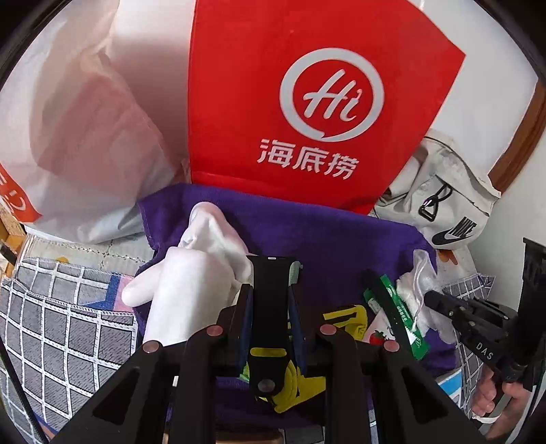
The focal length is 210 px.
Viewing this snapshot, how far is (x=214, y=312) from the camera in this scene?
120 millimetres

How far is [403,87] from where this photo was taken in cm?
11.4

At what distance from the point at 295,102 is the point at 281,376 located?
0.630 ft

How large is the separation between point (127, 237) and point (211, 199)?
0.344 feet

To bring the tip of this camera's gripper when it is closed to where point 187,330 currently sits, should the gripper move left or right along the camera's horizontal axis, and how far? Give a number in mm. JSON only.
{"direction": "left", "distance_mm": 44}

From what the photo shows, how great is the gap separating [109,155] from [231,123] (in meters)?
0.10

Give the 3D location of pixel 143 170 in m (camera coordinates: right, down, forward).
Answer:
(-0.115, -0.061, 0.160)

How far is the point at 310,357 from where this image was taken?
0.07m

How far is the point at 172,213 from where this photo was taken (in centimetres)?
17.9

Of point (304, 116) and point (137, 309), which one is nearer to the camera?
point (137, 309)

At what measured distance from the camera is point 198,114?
5.68 inches

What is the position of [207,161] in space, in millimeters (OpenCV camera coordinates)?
(-59, -73, 187)

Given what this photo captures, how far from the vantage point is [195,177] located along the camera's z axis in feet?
0.67

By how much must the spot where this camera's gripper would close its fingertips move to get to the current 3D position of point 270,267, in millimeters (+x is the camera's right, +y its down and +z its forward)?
(1, -16, 1)

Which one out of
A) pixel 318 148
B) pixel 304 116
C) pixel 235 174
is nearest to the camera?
pixel 304 116

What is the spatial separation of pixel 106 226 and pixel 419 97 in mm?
311

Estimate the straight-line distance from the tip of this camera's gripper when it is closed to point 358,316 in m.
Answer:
0.09

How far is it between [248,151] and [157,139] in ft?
0.30

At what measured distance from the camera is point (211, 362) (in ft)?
0.21

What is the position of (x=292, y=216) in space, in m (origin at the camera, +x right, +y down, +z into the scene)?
(0.025, -0.023, 0.226)

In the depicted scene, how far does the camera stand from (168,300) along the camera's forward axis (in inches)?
4.08

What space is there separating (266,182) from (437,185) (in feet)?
0.80

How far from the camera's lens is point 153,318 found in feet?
0.33

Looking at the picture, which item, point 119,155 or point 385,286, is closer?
point 119,155

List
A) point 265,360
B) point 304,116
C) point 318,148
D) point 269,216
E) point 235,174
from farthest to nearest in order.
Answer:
point 269,216
point 235,174
point 318,148
point 304,116
point 265,360

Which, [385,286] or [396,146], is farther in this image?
[385,286]

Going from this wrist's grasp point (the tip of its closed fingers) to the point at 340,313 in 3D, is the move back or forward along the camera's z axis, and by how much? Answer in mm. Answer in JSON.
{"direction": "forward", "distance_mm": 22}
